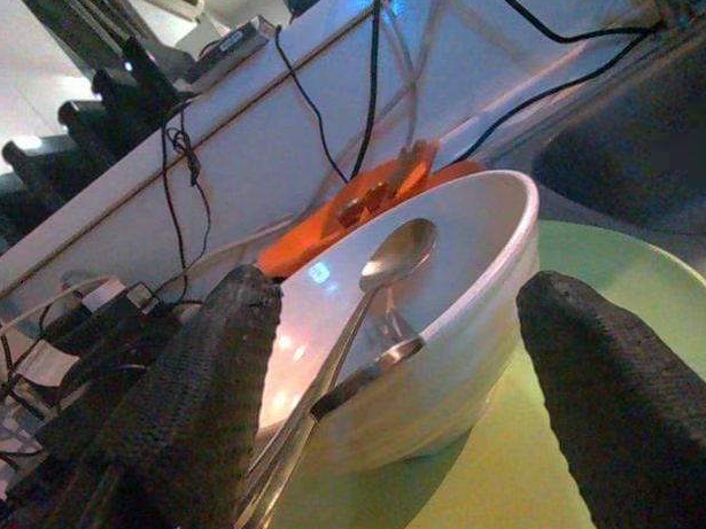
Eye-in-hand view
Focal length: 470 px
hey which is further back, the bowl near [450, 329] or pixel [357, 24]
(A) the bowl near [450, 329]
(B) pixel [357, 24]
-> B
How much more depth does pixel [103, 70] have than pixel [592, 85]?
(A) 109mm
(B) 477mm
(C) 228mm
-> A
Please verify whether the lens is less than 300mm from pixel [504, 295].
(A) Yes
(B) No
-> A
